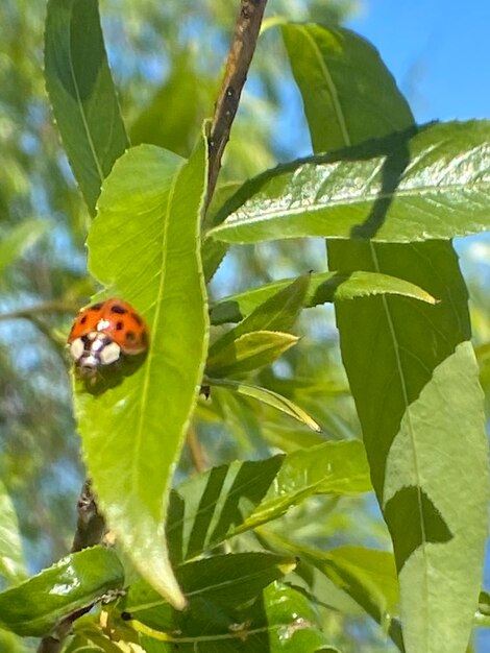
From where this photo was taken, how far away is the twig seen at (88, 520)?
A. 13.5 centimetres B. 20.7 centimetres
A
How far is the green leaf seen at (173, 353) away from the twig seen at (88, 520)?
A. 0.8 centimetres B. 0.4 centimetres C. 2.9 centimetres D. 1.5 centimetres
C
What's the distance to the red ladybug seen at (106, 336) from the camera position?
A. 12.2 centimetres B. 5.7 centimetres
A
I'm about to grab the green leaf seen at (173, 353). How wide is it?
1.0 centimetres
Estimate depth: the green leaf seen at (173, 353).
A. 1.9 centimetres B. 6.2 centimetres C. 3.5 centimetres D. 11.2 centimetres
D
